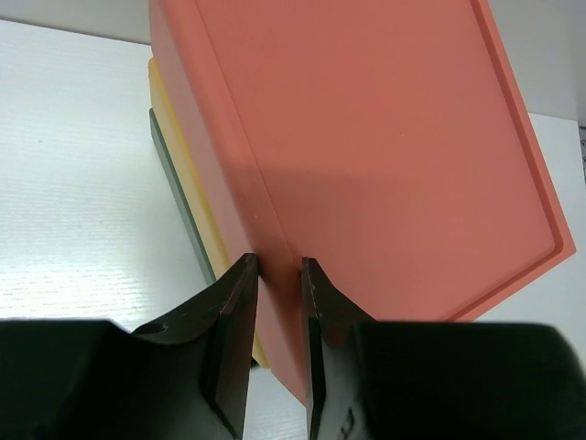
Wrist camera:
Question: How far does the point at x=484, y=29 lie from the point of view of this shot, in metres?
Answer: ~0.20 m

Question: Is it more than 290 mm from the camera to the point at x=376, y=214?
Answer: Nope

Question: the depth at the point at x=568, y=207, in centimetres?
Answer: ~55 cm

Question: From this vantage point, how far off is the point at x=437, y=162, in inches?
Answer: ~7 in

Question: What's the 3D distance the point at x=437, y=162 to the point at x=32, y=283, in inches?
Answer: ~13 in

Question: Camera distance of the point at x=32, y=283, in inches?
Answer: ~12 in

